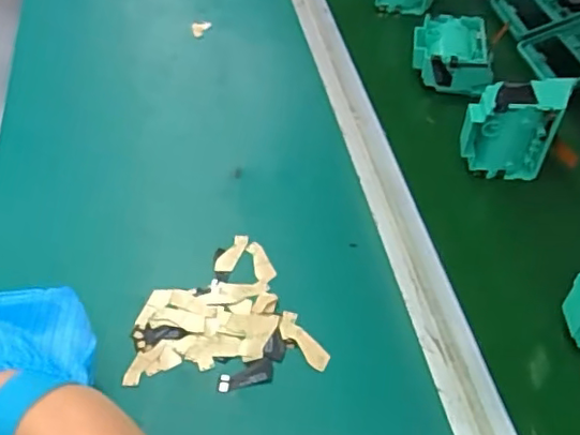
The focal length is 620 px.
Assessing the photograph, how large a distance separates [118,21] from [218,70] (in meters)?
0.12

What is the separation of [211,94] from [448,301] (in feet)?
0.98

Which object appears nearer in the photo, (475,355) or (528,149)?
(475,355)

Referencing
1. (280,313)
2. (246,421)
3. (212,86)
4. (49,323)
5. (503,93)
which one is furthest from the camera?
(212,86)

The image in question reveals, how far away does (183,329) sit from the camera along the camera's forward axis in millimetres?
411

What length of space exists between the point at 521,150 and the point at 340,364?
0.769 ft

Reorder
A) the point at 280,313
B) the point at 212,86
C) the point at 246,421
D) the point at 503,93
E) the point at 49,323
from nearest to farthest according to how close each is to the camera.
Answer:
the point at 49,323, the point at 246,421, the point at 280,313, the point at 503,93, the point at 212,86

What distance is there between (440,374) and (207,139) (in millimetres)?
281

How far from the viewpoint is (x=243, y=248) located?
1.513ft

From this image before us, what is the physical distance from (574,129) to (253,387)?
1.404ft

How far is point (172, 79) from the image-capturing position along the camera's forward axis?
600 mm

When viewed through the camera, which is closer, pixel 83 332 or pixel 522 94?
pixel 83 332

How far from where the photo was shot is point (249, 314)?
421 millimetres

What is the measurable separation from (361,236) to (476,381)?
0.438 feet

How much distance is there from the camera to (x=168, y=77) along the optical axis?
0.60 m

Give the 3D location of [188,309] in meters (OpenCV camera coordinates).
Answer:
(-0.070, 0.063, 0.422)

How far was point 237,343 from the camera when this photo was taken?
1.332 feet

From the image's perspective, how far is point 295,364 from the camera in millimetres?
398

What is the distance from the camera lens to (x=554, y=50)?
0.63 m

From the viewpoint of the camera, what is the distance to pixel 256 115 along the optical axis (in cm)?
56.9

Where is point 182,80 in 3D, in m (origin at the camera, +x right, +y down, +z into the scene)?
(-0.104, -0.132, 0.602)

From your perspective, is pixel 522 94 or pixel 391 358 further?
pixel 522 94

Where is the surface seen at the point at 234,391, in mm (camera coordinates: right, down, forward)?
(-35, 109, 384)
